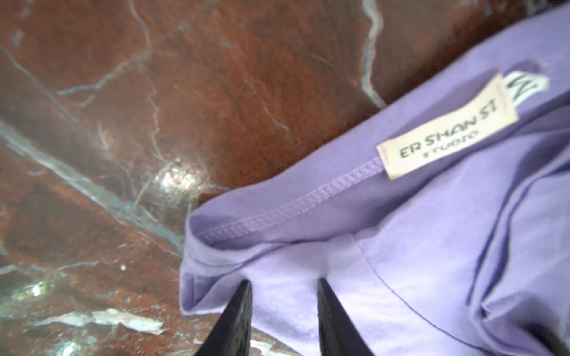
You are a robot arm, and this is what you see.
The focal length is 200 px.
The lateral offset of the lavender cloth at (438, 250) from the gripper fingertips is 3 in to the right.
